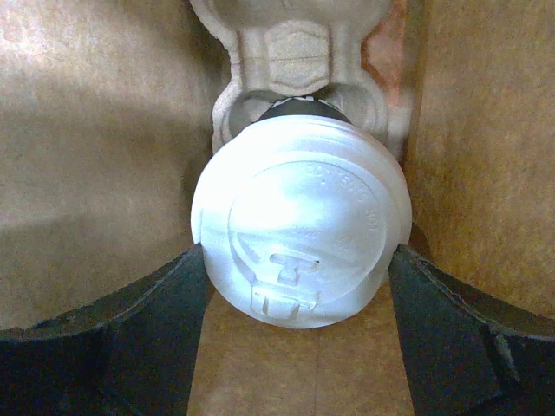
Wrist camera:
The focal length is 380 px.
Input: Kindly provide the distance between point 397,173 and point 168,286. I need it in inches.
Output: roughly 3.5 inches
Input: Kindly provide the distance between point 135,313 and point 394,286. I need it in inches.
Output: roughly 3.6 inches
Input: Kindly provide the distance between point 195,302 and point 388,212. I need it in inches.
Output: roughly 3.0 inches
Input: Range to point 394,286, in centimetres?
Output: roughly 13.5 centimetres
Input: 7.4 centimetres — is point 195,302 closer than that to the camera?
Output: no
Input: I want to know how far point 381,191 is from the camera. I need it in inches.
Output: roughly 5.3 inches
